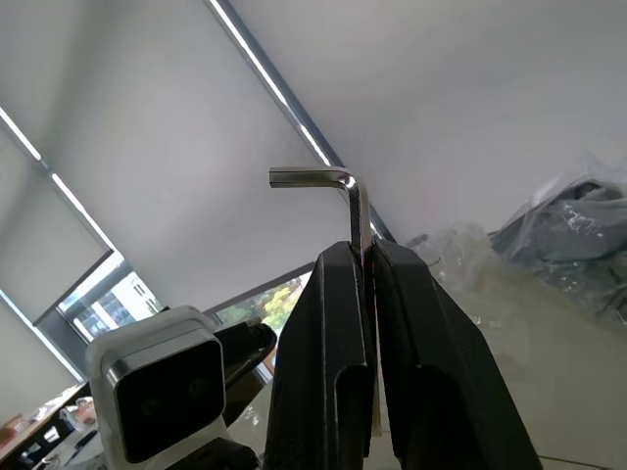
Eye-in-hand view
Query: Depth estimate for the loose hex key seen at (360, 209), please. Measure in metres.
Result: 0.098 metres
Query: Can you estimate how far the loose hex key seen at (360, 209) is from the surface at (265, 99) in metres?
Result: 0.912 metres
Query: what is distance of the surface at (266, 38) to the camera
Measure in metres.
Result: 0.872 metres
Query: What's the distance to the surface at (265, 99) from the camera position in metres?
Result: 0.943 metres
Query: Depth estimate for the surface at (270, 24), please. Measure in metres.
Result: 0.855 metres
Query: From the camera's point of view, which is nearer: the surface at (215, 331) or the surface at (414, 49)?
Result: the surface at (215, 331)
